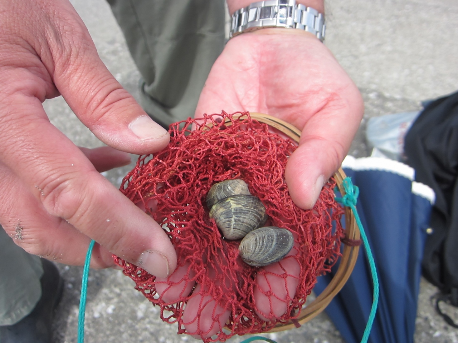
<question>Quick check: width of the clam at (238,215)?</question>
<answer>Around 3.3 cm.</answer>
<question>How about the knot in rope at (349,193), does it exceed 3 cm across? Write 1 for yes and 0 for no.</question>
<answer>0</answer>
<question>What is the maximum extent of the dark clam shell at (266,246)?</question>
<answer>Around 3.2 cm.</answer>
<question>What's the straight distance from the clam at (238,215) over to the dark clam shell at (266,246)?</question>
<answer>Around 2.6 cm.</answer>
